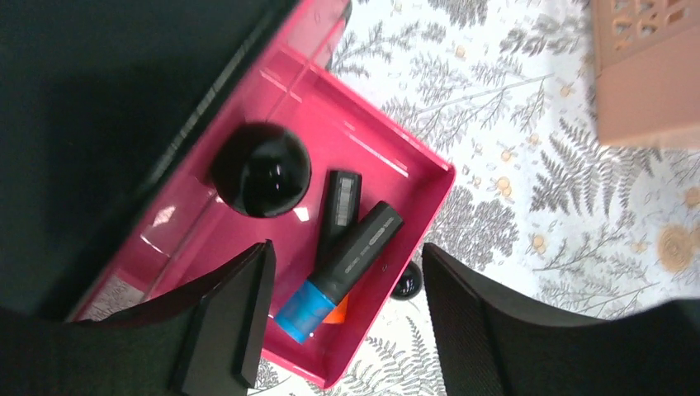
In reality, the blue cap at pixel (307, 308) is 1.3 in wide.
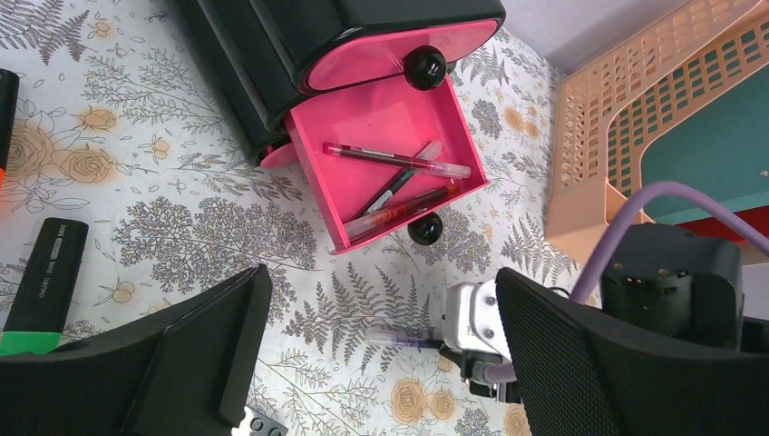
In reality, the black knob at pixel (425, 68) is 1.1 in wide.
